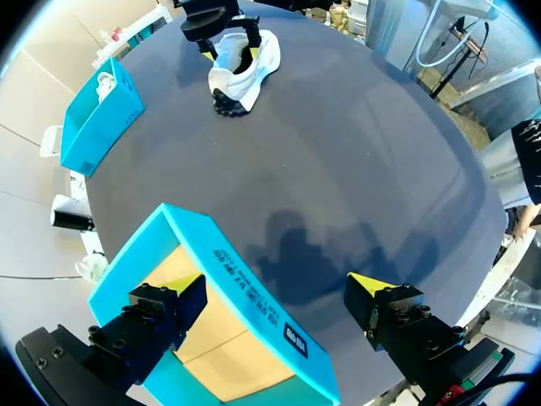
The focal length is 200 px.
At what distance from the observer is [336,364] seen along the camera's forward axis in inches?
10.86

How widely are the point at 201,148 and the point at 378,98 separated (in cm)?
42.8

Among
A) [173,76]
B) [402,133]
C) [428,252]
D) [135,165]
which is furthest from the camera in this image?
[173,76]

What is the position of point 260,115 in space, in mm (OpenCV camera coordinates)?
(-23, -188, 389)

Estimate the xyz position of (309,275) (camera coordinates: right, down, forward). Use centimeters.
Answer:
(6.7, 12.6, 32.0)

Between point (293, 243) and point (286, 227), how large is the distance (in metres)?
0.03

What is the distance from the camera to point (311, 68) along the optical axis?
401 mm

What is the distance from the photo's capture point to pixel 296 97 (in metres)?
0.39

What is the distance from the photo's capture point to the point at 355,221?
1.072 feet

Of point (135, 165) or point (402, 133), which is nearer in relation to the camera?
point (402, 133)

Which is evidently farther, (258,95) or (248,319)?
(258,95)

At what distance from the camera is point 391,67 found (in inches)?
14.95

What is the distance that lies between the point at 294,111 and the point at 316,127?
0.198 ft

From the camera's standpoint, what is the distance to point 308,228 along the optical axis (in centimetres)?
33.5

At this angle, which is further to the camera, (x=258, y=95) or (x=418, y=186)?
(x=258, y=95)

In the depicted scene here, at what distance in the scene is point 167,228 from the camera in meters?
0.27

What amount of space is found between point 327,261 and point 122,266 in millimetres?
353

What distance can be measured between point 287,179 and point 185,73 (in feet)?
1.52

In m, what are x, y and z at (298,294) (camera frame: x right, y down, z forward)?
(0.048, 0.161, 0.316)

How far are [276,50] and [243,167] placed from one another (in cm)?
32.1

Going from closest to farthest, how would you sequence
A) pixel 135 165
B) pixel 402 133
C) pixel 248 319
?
pixel 248 319
pixel 402 133
pixel 135 165

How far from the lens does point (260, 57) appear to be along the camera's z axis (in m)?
0.34

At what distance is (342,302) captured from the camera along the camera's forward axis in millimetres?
303
